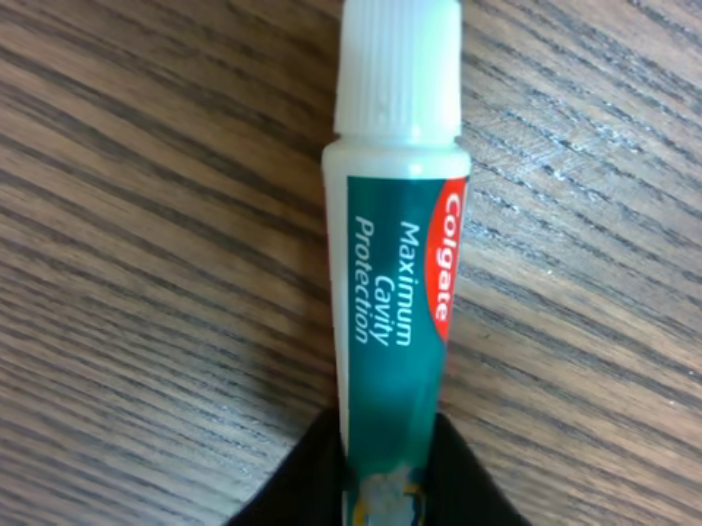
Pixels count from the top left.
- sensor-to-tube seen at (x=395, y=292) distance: 6.5 cm
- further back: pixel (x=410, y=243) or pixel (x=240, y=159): Pixel (x=240, y=159)
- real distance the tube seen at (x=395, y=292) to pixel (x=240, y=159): 3.9 cm
